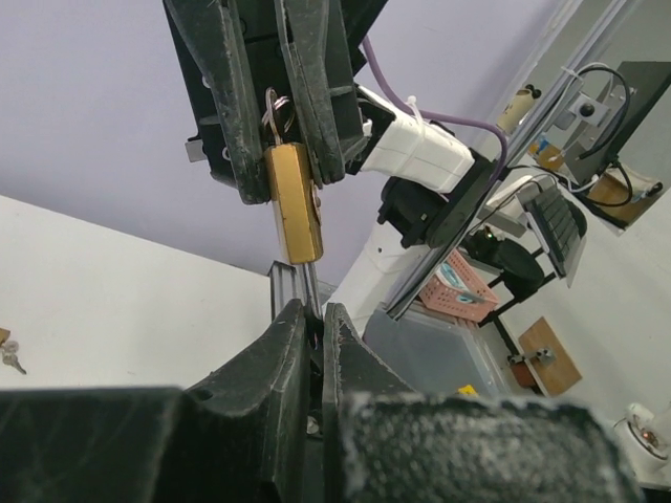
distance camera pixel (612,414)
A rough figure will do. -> Estimated at 222 cm.
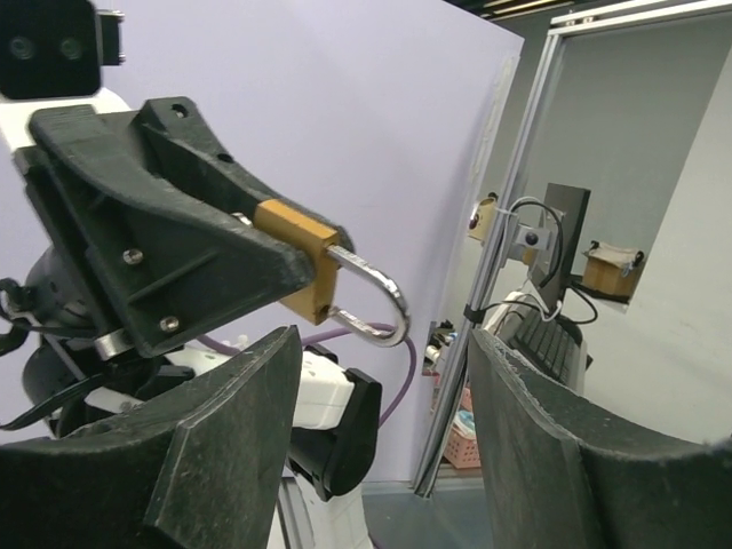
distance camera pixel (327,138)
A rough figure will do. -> Estimated at 85 cm.
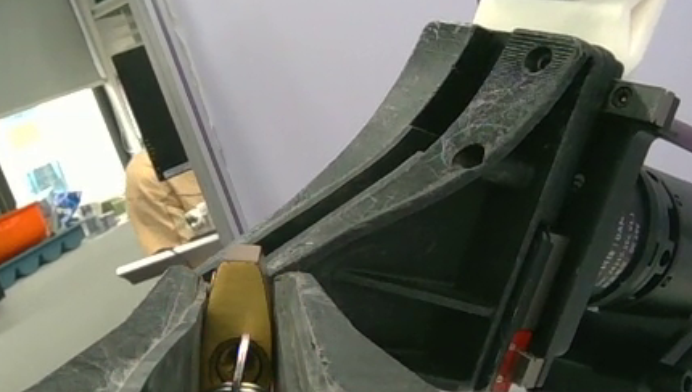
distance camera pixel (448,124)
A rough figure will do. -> Estimated at 21 cm.
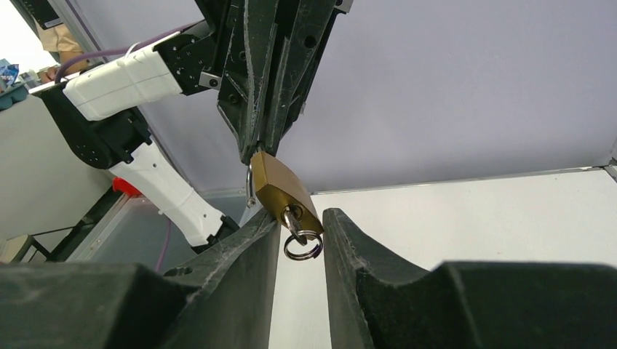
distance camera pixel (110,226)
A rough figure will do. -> Estimated at 92 cm.
